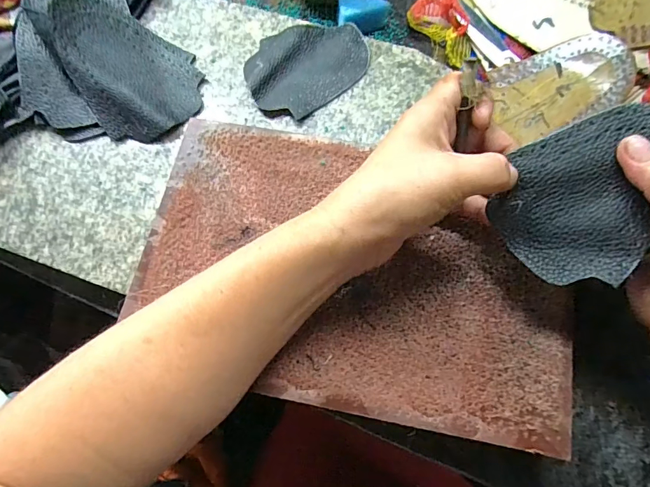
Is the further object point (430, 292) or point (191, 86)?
point (191, 86)

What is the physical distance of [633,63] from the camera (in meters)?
0.329

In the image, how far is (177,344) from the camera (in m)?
0.207

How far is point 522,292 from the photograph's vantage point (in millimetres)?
262

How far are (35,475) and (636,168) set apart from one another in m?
0.327

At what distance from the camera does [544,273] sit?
234mm

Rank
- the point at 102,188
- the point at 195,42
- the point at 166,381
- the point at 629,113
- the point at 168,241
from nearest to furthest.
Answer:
the point at 166,381, the point at 629,113, the point at 168,241, the point at 102,188, the point at 195,42

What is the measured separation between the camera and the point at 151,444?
203mm

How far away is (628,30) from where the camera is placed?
33.3 cm

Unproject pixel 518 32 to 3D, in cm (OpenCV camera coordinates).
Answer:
(16.7, -18.2, 35.9)

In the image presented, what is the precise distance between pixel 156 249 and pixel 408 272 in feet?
0.556

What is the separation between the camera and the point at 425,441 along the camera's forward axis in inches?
10.83

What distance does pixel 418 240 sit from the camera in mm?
275

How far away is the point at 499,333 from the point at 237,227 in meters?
0.182

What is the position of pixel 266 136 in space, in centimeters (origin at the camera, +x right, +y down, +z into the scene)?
(-4.3, -7.9, 30.6)

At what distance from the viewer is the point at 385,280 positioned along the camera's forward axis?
26.8cm

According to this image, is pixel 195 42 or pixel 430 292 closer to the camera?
pixel 430 292

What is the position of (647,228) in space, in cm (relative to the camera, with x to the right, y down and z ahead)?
(17.3, -0.8, 22.3)

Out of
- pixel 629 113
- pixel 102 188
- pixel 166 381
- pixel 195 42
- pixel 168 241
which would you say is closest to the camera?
pixel 166 381

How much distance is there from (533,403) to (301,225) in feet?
0.560

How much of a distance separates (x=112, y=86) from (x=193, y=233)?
14.8 centimetres

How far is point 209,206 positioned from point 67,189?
0.127 metres

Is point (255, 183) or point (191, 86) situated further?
point (191, 86)
